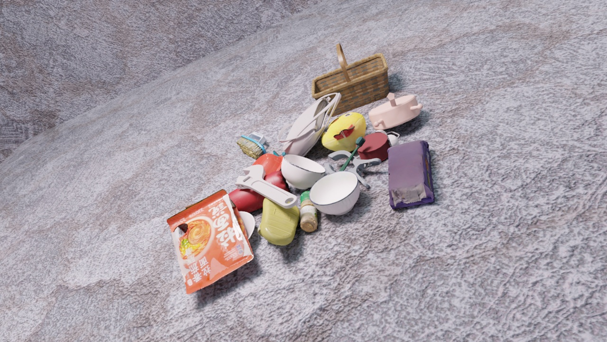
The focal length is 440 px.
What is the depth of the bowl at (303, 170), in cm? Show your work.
Edge pixels: (281, 170), (325, 170)
True size ≈ 11.4 cm
Size in the image = 325 - 281 = 44 px
Distance from the camera = focal length × true size / size in the image = 440 × 11.4 / 44 = 114.0 cm
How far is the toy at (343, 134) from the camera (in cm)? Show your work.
Edge pixels: (323, 133), (365, 133)
True size ≈ 11.7 cm
Size in the image = 365 - 323 = 42 px
Distance from the camera = focal length × true size / size in the image = 440 × 11.7 / 42 = 122.6 cm
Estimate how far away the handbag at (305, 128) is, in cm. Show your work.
Edge pixels: (340, 93), (286, 153)
True size ≈ 23.3 cm
Size in the image = √((340 - 286)² + (153 - 93)²) = 81 px
Distance from the camera = focal length × true size / size in the image = 440 × 23.3 / 81 = 126.6 cm
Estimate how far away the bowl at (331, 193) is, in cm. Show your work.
Edge pixels: (309, 193), (360, 193)
True size ≈ 11.5 cm
Size in the image = 360 - 309 = 51 px
Distance from the camera = focal length × true size / size in the image = 440 × 11.5 / 51 = 99.2 cm
